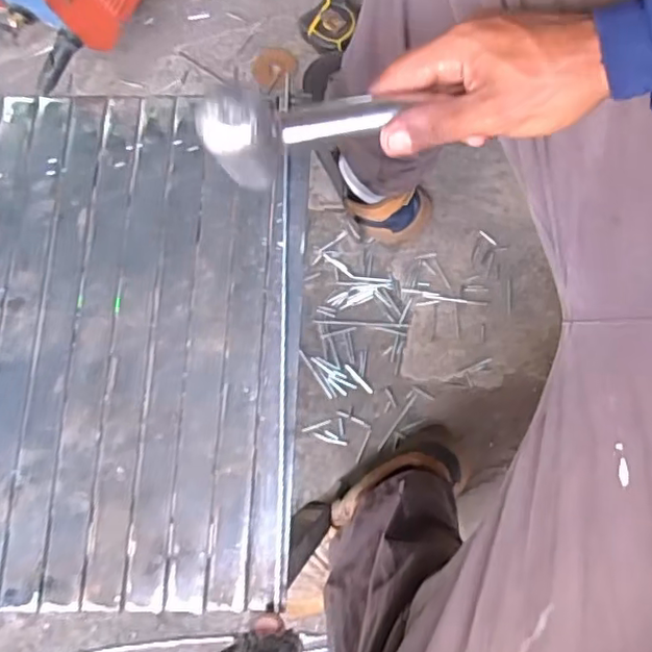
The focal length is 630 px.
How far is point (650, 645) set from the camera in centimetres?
32.4

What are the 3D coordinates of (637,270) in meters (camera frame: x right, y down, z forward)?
(0.190, -0.034, 0.352)

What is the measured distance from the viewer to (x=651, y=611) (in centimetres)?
32.6

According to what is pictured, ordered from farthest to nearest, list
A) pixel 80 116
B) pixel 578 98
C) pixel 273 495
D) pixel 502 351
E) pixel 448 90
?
1. pixel 502 351
2. pixel 80 116
3. pixel 273 495
4. pixel 448 90
5. pixel 578 98

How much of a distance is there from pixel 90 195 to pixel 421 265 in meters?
0.457

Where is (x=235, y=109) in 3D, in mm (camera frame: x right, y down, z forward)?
(-42, -107, 308)

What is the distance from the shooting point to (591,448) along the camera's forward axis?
0.354m

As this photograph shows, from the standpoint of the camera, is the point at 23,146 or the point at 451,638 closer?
the point at 451,638

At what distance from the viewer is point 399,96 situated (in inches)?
13.72

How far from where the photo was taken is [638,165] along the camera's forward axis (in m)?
0.352

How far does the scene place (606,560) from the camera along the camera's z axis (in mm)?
336

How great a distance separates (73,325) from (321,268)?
0.420 metres

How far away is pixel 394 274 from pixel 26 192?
0.461 m

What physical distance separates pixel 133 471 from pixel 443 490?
13.04 inches

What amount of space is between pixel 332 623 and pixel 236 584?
207mm

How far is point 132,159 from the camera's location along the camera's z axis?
0.472m

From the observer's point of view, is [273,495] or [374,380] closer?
[273,495]

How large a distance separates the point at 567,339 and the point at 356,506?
0.375 metres

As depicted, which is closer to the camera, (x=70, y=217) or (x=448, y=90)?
(x=448, y=90)

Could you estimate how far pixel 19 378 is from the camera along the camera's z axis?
1.532 ft

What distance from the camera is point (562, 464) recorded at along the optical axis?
1.175 ft

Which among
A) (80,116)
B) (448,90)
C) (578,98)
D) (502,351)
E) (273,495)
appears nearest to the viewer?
(578,98)

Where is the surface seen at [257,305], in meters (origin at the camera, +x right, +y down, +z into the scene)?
(-0.043, -0.017, 0.448)
